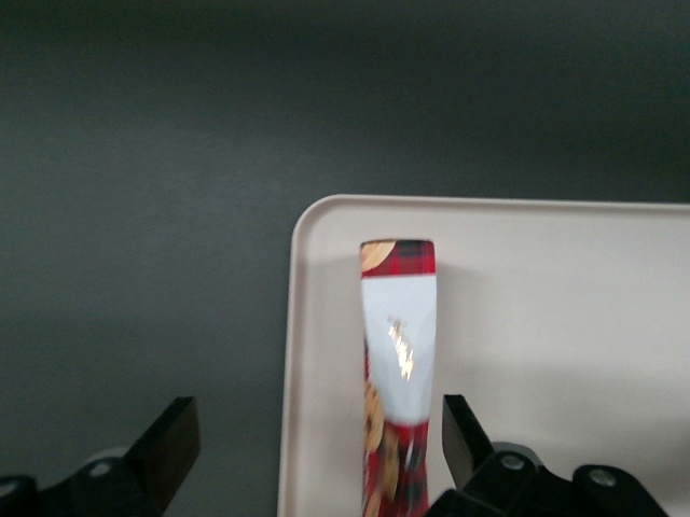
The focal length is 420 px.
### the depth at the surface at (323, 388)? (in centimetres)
29.6 cm.

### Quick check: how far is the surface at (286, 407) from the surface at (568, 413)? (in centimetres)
19.1 cm.

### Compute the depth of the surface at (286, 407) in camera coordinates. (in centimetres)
28.6 cm.

